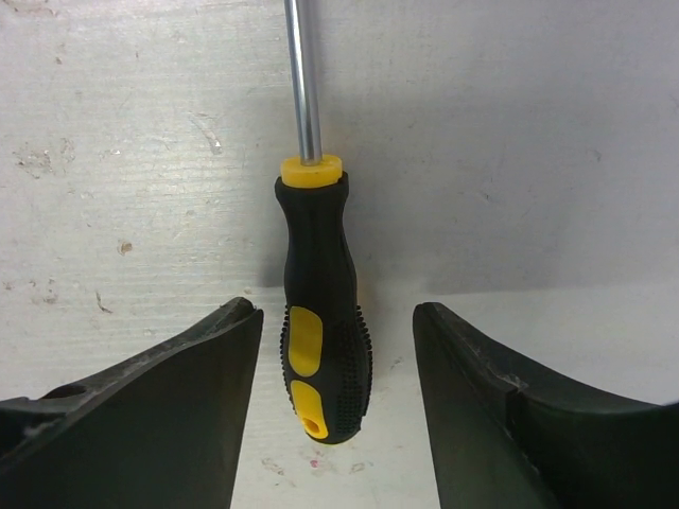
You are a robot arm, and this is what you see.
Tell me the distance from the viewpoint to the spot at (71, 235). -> 15.2 centimetres
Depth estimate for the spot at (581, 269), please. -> 15.3 centimetres
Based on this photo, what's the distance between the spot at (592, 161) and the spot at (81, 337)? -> 18.8 centimetres
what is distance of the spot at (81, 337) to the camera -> 17.6 centimetres
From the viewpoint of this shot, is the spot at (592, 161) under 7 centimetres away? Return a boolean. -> False
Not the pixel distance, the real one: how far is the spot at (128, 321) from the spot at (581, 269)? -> 16.2 centimetres
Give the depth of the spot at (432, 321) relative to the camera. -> 12.2 centimetres
